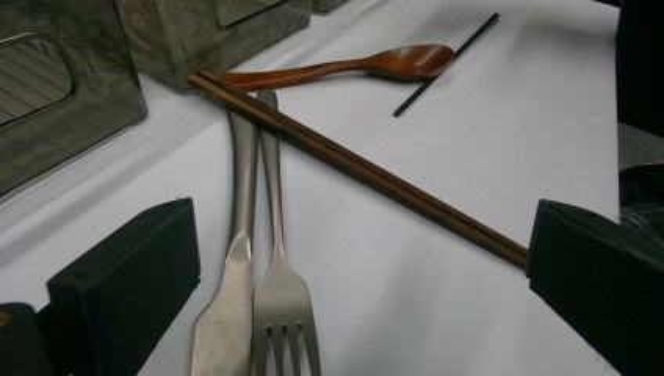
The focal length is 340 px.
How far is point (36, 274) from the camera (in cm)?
13.5
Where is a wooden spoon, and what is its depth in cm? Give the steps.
Location: (411, 63)
Edges: (218, 77), (451, 59)
Size in the image = sqrt((451 - 218)^2 + (77 - 59)^2) = 234 px
Actual size: about 17.3 cm
Depth = focal length * actual size / size in the image = 340 * 17.3 / 234 = 25.1 cm
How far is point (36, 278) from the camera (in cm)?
13.4
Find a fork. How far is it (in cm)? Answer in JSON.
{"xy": [282, 300], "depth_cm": 13.8}
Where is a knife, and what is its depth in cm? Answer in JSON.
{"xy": [223, 332], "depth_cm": 12.6}
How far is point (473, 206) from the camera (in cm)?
18.8
